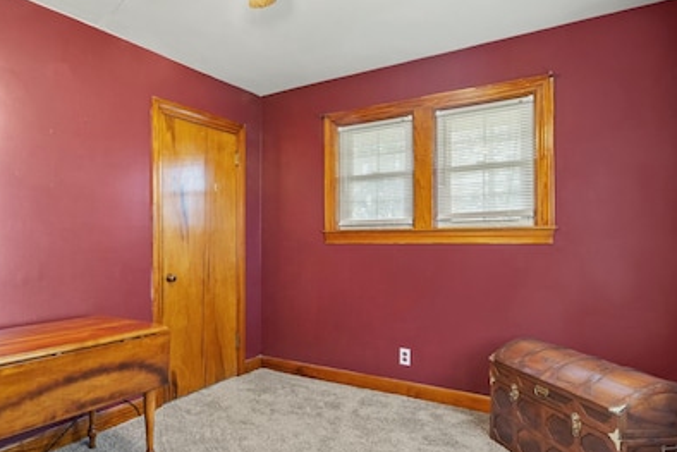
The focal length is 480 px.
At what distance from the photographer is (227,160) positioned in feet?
11.9

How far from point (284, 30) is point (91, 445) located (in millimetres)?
2545

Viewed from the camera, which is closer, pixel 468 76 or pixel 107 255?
pixel 107 255

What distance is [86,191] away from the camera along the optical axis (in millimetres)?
2513

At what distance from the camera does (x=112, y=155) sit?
8.77 ft

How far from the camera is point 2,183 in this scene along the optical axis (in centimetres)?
209

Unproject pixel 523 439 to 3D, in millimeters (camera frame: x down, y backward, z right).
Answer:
(1042, -2496, 871)

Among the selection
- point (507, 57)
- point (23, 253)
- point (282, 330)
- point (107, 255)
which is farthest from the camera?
point (282, 330)

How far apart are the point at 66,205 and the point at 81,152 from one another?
32 centimetres

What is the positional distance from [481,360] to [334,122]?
196 cm

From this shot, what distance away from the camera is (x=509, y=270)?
3.15 meters

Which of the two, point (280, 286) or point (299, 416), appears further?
point (280, 286)

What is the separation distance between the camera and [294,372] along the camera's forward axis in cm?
380

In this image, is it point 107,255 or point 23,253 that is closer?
point 23,253

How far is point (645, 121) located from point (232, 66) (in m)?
2.45

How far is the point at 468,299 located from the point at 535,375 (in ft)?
2.81

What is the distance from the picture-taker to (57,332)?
77.0 inches

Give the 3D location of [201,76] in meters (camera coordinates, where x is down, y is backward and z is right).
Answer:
(-1.08, -3.39, -1.01)

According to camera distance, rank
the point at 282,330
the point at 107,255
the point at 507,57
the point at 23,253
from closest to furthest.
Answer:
the point at 23,253
the point at 107,255
the point at 507,57
the point at 282,330

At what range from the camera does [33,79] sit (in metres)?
2.25

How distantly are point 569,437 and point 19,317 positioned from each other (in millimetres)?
2585

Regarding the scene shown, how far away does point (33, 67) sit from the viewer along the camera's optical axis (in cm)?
225

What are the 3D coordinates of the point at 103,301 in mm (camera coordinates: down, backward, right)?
(443, -2593, -1372)
